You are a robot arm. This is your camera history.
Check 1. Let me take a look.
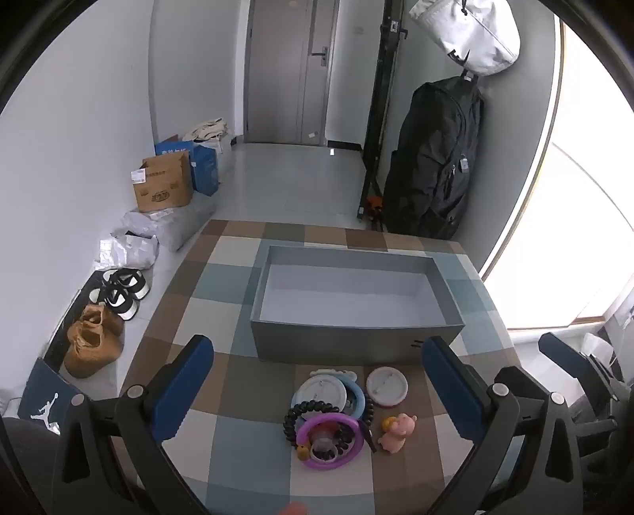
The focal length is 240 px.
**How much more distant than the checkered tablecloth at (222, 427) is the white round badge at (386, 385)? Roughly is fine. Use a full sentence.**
Taking the checkered tablecloth at (222, 427) as the reference, the white round badge at (386, 385) is farther away by 4 centimeters.

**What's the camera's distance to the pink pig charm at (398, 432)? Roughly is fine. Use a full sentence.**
The pink pig charm at (398, 432) appears at a camera distance of 15 centimeters.

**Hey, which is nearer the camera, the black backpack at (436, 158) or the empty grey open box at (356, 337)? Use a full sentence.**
Of the empty grey open box at (356, 337) and the black backpack at (436, 158), the one nearer the lens is the empty grey open box.

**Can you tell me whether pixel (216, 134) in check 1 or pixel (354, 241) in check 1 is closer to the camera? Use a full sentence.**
Comparing how far pixel (216, 134) in check 1 and pixel (354, 241) in check 1 are from the camera, the nearer is pixel (354, 241) in check 1.

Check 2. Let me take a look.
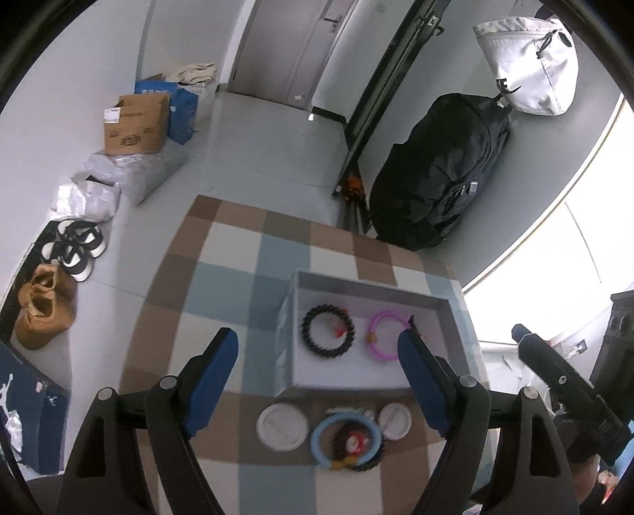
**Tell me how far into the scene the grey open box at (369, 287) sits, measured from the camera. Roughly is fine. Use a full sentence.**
The picture puts the grey open box at (369, 287) at a depth of 23 centimeters.

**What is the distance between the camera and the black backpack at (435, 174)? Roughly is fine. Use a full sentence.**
Relative to the camera, the black backpack at (435, 174) sits at a depth of 44 centimeters.

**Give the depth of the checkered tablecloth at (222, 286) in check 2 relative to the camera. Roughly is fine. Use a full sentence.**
The checkered tablecloth at (222, 286) in check 2 appears at a camera distance of 23 centimeters.

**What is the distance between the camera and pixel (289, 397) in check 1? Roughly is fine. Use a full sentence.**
In camera coordinates, pixel (289, 397) in check 1 has a depth of 19 centimeters.

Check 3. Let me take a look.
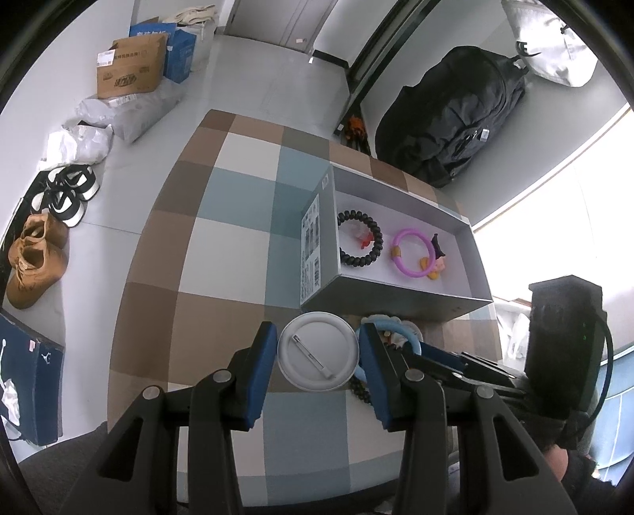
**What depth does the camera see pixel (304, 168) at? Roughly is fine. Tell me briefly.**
The depth at pixel (304, 168) is 25 centimeters.

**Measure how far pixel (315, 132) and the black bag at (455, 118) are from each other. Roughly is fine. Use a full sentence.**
Measured in 3D, the distance from pixel (315, 132) to the black bag at (455, 118) is 79 centimeters.

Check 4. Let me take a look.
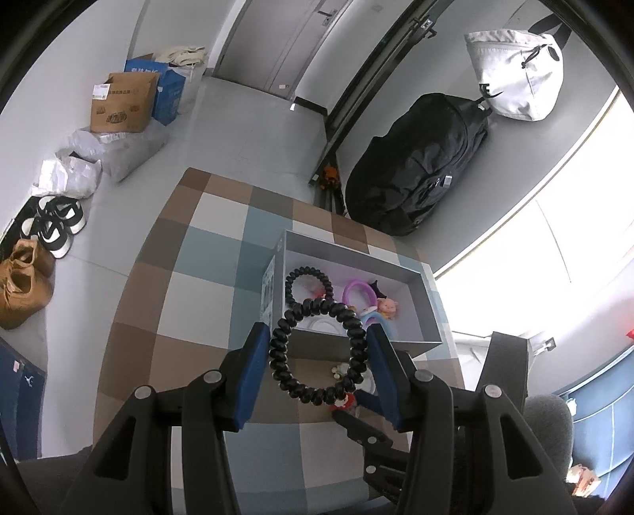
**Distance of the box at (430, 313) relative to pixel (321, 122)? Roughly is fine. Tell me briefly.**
Straight-line distance, pixel (321, 122) to the box at (430, 313): 222 centimeters.

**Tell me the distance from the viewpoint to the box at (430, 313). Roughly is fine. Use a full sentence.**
The box at (430, 313) lies at roughly 26 centimeters from the camera.

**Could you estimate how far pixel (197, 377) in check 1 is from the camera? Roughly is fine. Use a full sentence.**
Pixel (197, 377) in check 1 lies at roughly 8 centimeters from the camera.

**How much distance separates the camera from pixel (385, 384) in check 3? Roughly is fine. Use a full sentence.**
In camera coordinates, pixel (385, 384) in check 3 has a depth of 8 centimeters.

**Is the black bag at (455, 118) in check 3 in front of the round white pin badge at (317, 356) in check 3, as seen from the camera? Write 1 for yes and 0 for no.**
0

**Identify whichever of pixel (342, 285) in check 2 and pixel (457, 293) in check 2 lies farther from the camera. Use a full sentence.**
In terms of distance to the camera, between pixel (342, 285) in check 2 and pixel (457, 293) in check 2 the larger belongs to pixel (457, 293) in check 2.

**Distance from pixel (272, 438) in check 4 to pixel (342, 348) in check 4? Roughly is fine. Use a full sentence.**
distance from pixel (342, 348) in check 4 to pixel (272, 438) in check 4 is roughly 10 centimeters

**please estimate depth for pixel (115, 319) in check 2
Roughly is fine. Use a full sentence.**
Relative to the camera, pixel (115, 319) in check 2 sits at a depth of 50 centimeters.

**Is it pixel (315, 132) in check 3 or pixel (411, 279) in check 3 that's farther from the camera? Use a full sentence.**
Ranking pixel (315, 132) in check 3 and pixel (411, 279) in check 3 by depth, the farther comes out as pixel (315, 132) in check 3.

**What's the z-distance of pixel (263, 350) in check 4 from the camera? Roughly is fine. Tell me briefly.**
The depth of pixel (263, 350) in check 4 is 10 centimeters.

